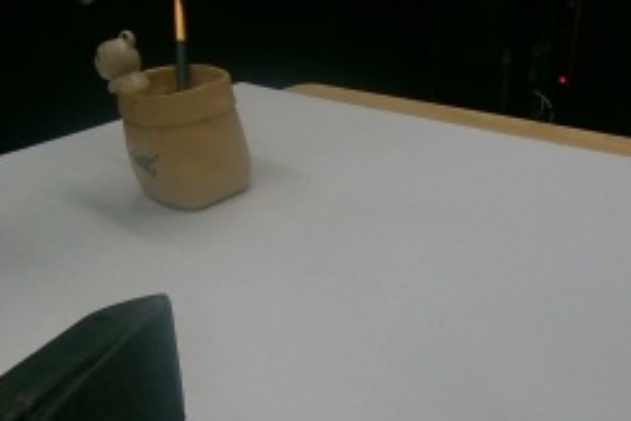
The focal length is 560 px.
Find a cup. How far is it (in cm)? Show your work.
Location: (185, 145)
Endpoints: (130, 150), (239, 123)
Size in the image = sqrt((239 - 130)^2 + (150 - 123)^2) = 112 px
Physical size: about 7.2 cm
Depth = focal length * physical size / size in the image = 560 * 7.2 / 112 = 36.0 cm
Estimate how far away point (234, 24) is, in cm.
110.1
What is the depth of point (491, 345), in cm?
24.0
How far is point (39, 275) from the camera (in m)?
0.310
